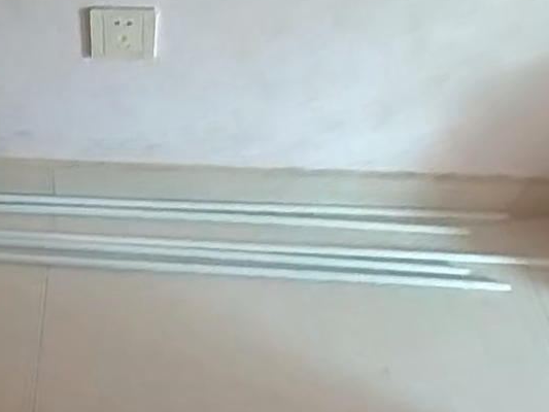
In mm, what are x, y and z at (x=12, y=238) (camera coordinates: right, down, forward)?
(-426, 56, 1034)

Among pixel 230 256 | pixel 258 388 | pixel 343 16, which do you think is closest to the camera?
pixel 343 16

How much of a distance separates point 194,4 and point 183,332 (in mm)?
495

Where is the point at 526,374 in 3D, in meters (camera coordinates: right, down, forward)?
(0.367, 0.251, 1.148)

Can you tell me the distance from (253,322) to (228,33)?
451mm

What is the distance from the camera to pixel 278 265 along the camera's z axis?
1.139 m

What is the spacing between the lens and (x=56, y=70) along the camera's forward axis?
0.887 meters

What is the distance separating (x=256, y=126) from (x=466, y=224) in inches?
17.59

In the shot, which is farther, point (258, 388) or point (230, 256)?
point (230, 256)

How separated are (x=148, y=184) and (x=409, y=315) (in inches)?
18.31

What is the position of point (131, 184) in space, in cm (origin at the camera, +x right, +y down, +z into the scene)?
(-24.4, -3.6, 111.4)

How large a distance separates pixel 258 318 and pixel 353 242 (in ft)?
0.762

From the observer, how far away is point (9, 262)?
3.338 feet

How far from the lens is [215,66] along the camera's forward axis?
922 mm

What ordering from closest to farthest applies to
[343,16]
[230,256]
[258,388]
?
[343,16] < [258,388] < [230,256]

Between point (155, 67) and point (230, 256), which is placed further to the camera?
point (230, 256)

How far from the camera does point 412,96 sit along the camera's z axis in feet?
3.367

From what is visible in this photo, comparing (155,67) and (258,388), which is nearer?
(155,67)

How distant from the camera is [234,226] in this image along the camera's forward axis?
3.862ft

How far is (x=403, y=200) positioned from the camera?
124.2cm

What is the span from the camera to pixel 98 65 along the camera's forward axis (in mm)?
890

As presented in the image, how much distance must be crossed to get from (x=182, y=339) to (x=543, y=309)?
1.937ft

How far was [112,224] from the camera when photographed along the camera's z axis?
1.116m
